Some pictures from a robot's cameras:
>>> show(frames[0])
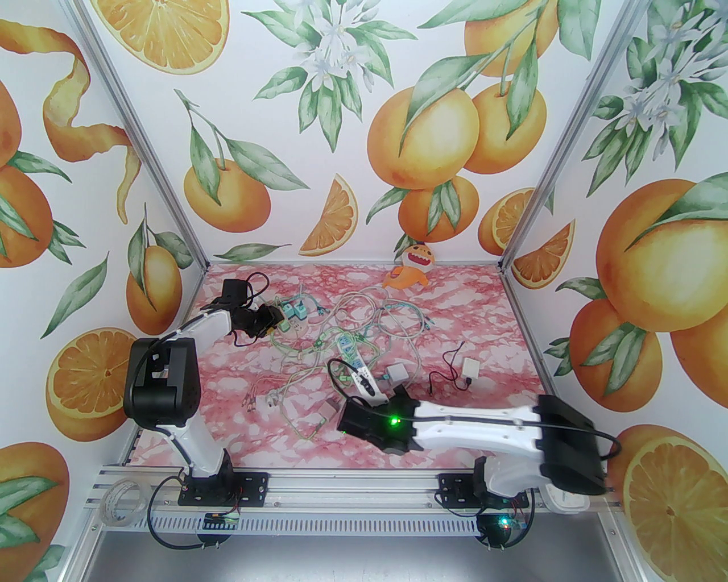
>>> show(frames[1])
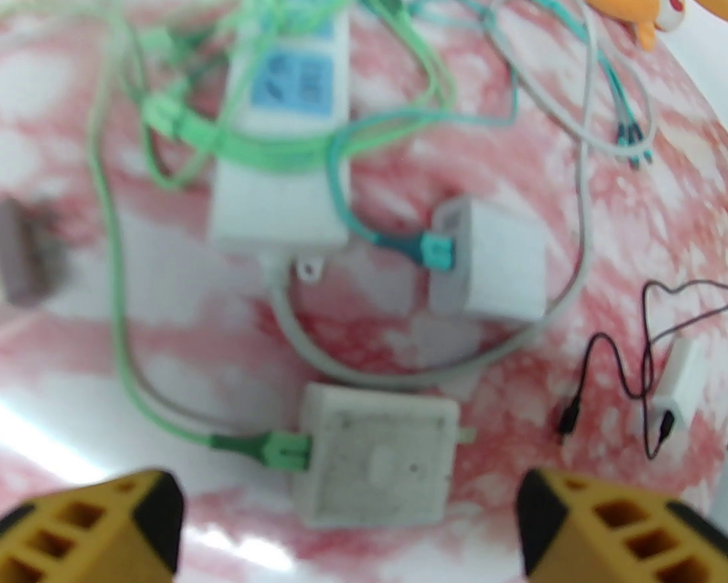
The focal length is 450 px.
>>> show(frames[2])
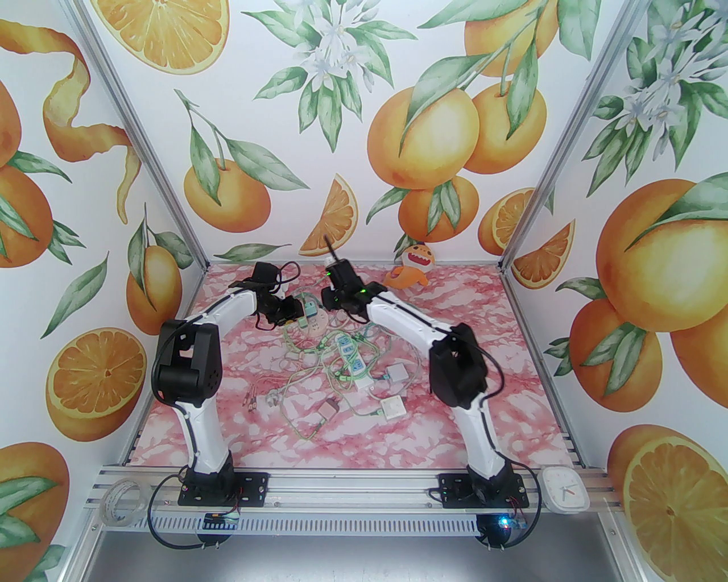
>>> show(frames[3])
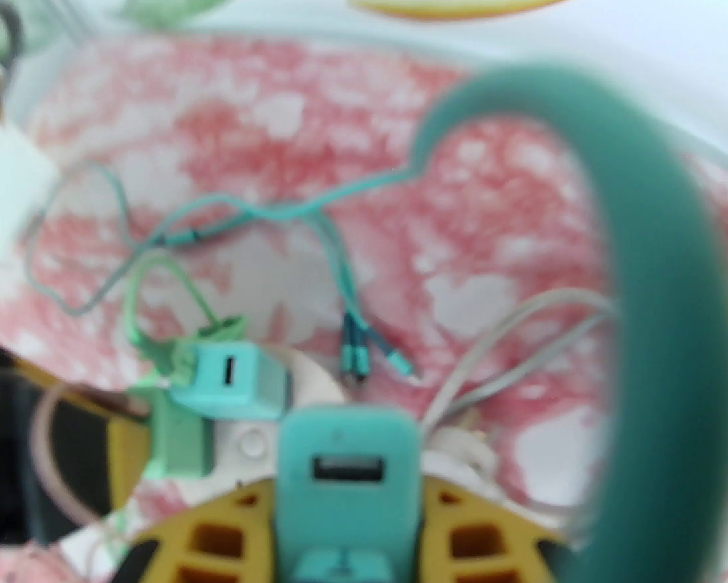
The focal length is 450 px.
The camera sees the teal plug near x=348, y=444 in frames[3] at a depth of 3 in.
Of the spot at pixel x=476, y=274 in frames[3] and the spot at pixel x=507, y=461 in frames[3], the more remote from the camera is the spot at pixel x=476, y=274 in frames[3].
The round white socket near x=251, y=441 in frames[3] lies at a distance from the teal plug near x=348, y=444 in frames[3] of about 6 in.
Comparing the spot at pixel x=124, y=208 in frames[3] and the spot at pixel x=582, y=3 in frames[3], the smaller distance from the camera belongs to the spot at pixel x=582, y=3 in frames[3].
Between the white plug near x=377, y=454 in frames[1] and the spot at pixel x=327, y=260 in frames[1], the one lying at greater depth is the spot at pixel x=327, y=260 in frames[1].
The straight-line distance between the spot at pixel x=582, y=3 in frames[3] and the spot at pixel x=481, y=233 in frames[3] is 7 in.
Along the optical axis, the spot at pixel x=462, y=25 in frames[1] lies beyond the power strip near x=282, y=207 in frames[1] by 4 in.
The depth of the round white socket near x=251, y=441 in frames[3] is 8 in.
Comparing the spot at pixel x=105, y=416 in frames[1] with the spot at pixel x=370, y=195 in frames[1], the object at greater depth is the spot at pixel x=370, y=195 in frames[1].
